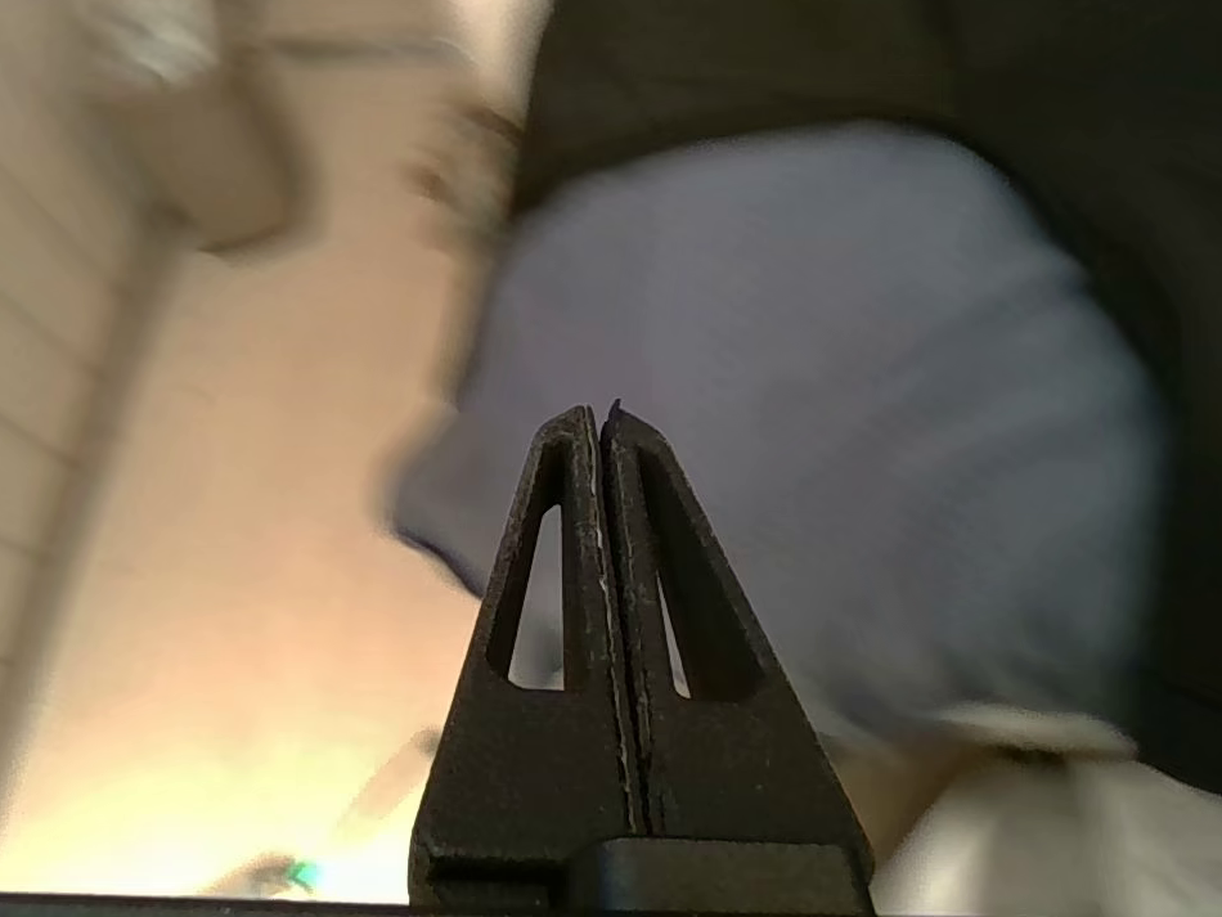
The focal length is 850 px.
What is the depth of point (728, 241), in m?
0.371
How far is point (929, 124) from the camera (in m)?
0.368
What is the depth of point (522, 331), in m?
0.399
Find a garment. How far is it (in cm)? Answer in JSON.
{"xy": [1148, 104], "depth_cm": 34.6}
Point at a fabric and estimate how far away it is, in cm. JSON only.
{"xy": [805, 288], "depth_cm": 36.0}
